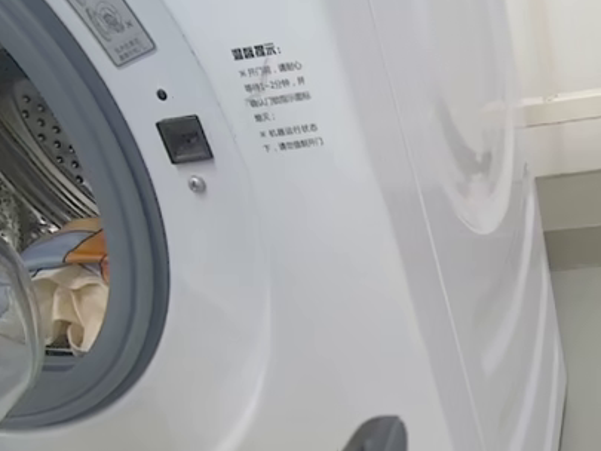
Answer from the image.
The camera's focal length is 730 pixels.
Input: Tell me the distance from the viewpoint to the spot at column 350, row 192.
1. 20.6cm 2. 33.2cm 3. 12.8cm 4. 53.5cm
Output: 2. 33.2cm
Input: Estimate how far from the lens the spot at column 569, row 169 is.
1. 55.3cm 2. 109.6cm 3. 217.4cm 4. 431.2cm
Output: 2. 109.6cm
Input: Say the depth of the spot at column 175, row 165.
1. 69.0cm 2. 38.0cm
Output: 2. 38.0cm
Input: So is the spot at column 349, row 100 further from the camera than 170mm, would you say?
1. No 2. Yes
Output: 2. Yes
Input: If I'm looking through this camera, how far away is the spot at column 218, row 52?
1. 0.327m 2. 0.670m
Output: 1. 0.327m
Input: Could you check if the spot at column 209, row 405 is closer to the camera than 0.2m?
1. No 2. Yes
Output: 1. No
